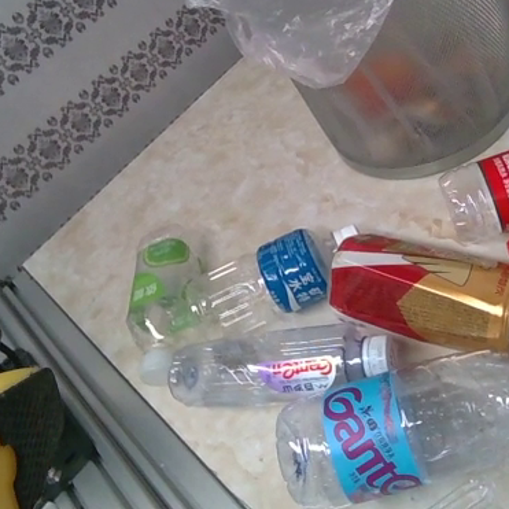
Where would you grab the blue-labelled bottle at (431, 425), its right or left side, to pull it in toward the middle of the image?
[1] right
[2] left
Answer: [2]
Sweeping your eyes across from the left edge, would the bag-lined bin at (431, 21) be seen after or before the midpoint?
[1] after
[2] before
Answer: [1]
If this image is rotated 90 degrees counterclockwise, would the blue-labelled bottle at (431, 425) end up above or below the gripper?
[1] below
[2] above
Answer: [2]
